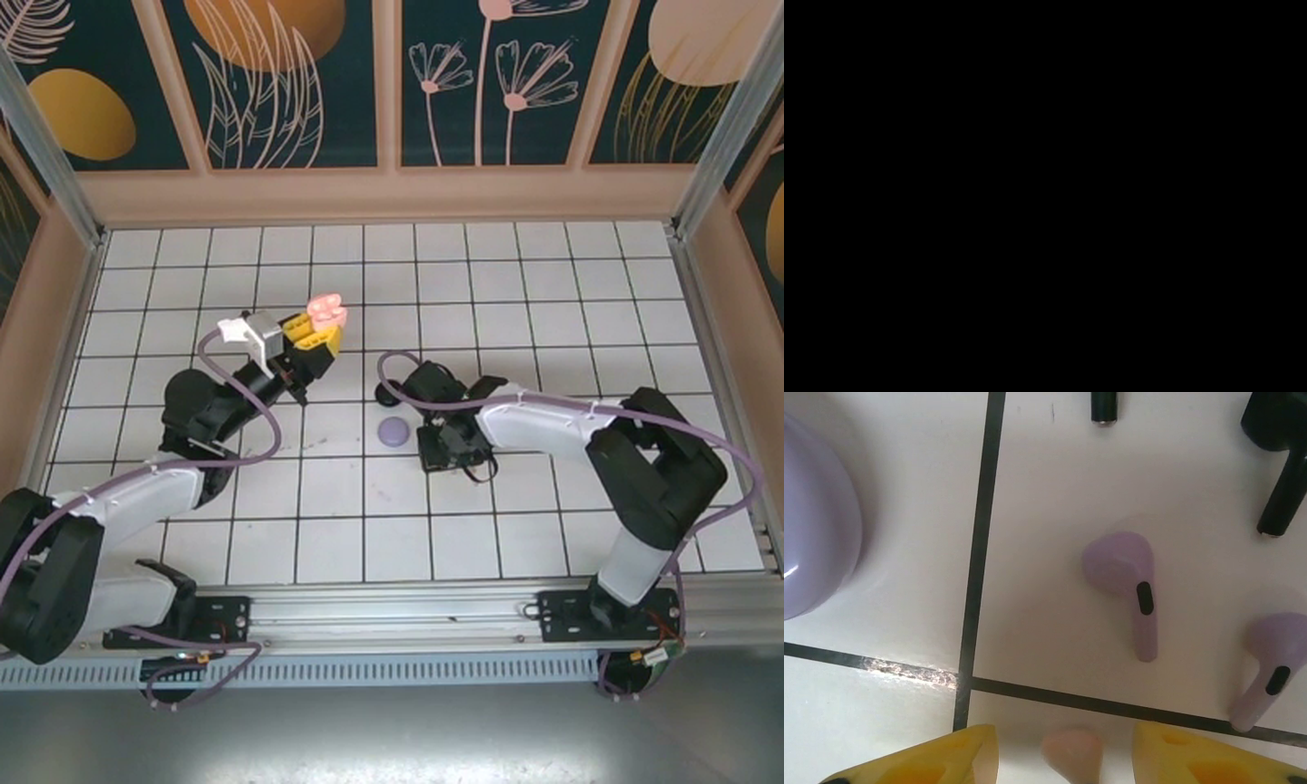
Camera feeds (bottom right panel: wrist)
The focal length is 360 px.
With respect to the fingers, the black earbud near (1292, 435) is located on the right.
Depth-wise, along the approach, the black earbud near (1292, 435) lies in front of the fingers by 1.2 cm.
